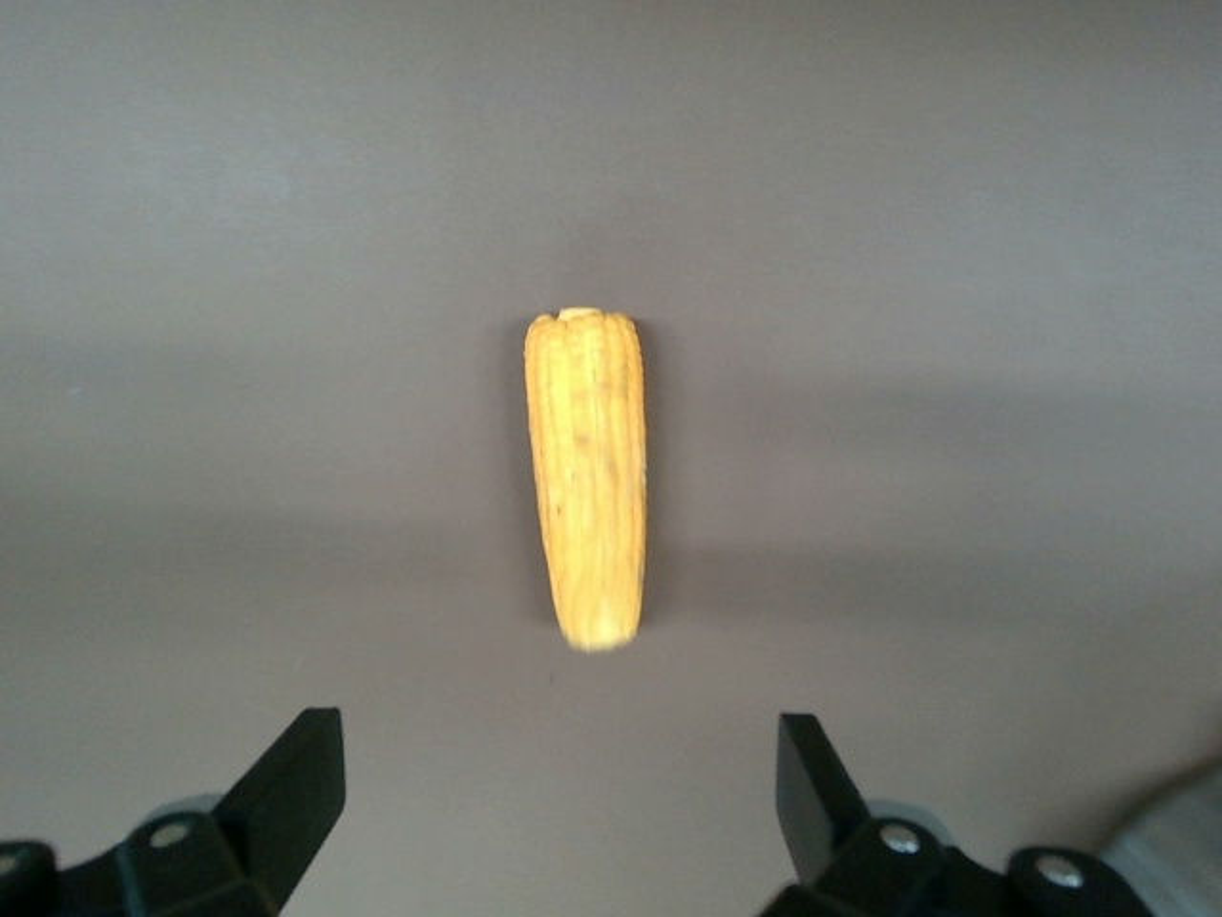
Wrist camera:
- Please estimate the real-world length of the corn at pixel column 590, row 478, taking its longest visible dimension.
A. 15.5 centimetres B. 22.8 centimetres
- A
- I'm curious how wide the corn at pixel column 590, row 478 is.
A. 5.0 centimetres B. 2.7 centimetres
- A
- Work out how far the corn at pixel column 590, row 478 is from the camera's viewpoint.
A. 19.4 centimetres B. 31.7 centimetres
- B
